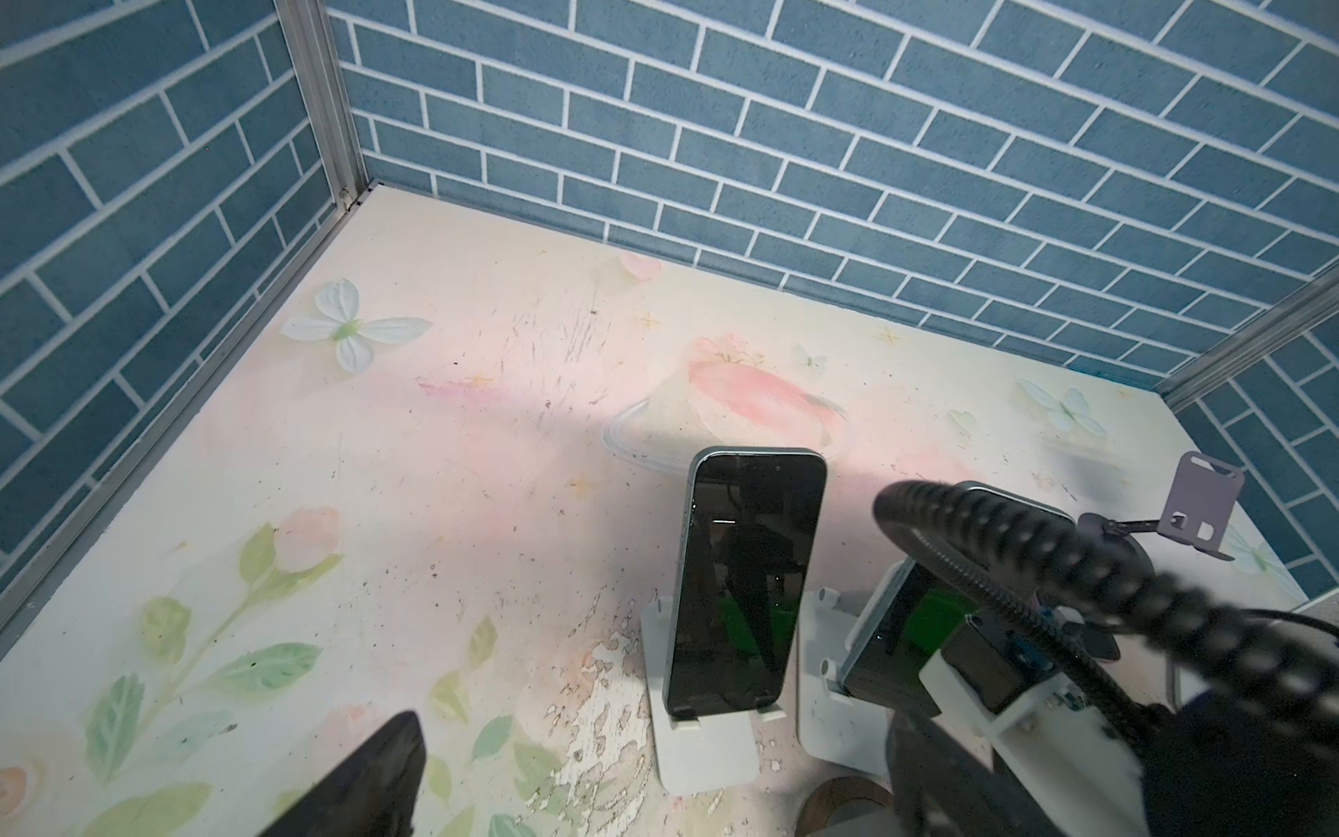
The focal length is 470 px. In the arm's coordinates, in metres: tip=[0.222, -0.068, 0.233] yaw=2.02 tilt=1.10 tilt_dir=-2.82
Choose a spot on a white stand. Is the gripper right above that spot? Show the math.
White stand: pixel (696, 747)
Going straight down, the gripper lands at: (549, 790)
Gap right in the image: about 0.089 m
Gap up in the image: about 0.021 m
Image right, in the arm's axes = (cos(yaw), sin(yaw)) = (cos(2.02), sin(2.02)) = (-0.434, 0.901)
Image up, in the arm's axes = (-sin(yaw), cos(yaw)) = (-0.901, -0.434)
Move = gap right * image right + gap up * image up = 0.089 * (-0.434, 0.901) + 0.021 * (-0.901, -0.434) = (-0.058, 0.071) m
Goal = tip + move = (0.222, -0.068) + (-0.058, 0.071) = (0.164, 0.003) m
Distance to move = sqrt((-0.058)^2 + 0.071^2) = 0.092 m
Lined up (within 0.02 m)? 0.092 >= 0.02, so no
